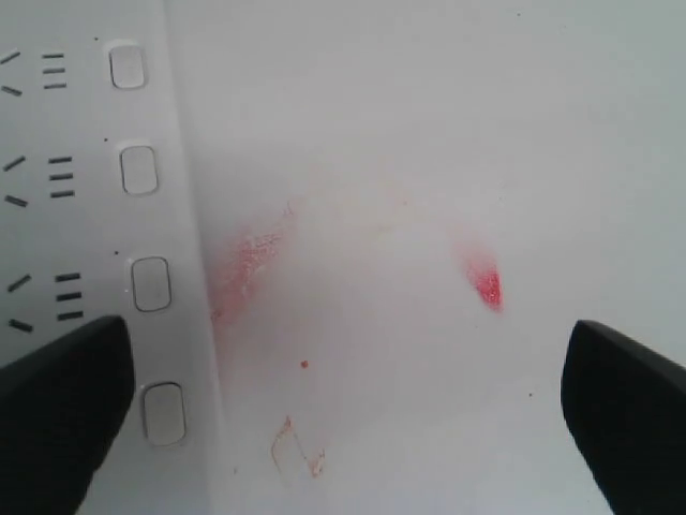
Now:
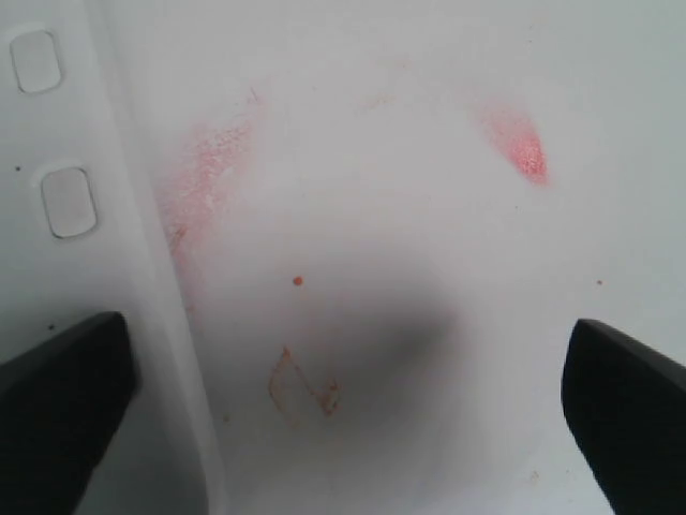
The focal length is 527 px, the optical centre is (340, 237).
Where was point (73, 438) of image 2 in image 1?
on the gripper
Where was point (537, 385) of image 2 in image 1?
[474, 493]
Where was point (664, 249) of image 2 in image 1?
hidden
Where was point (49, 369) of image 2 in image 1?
on the gripper
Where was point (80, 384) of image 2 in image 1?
on the gripper
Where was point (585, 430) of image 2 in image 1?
on the gripper
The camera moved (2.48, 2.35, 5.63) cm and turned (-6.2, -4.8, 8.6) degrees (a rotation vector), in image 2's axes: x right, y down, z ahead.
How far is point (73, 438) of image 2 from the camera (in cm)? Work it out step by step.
In image 1: it moves with the camera, so can't triangulate
Depth ≈ 9.9 cm
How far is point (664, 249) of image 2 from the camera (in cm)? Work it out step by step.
In image 1: hidden, so can't triangulate
Depth ≈ 16.2 cm
